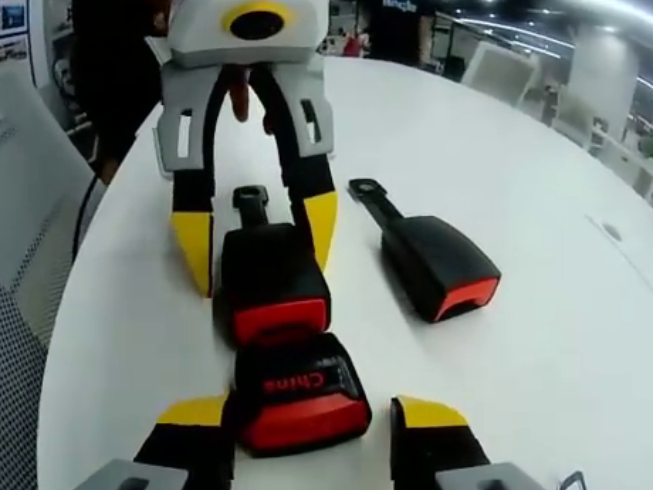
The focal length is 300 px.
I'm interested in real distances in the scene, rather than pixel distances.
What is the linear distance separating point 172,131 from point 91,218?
0.19m

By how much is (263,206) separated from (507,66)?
1531mm

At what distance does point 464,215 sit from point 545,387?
0.635 ft

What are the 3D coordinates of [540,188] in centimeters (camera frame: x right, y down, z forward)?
(35.4, -10.2, 40.0)

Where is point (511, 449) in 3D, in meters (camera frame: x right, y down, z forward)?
(0.112, 0.114, 0.119)

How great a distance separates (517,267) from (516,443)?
17.3cm

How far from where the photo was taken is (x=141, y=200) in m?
0.27

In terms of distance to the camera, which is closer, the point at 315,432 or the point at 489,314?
the point at 315,432

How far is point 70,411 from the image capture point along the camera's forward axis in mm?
104

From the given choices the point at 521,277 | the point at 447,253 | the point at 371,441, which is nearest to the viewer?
the point at 371,441

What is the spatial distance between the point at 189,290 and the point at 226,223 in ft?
0.25

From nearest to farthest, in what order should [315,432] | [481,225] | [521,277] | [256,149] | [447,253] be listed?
[315,432]
[447,253]
[521,277]
[481,225]
[256,149]

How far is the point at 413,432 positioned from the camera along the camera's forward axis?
0.08 m

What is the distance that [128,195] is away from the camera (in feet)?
0.92

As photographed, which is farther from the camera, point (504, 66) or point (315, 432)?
point (504, 66)

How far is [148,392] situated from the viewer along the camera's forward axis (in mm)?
128

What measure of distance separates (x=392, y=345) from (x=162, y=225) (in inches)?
8.52

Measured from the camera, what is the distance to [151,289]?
0.18 m

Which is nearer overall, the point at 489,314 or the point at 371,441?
the point at 371,441

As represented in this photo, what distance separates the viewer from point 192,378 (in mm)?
140

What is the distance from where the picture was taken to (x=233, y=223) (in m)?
0.25

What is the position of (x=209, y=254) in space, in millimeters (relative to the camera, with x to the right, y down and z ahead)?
(-66, 5, 162)

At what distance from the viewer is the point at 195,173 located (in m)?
0.14
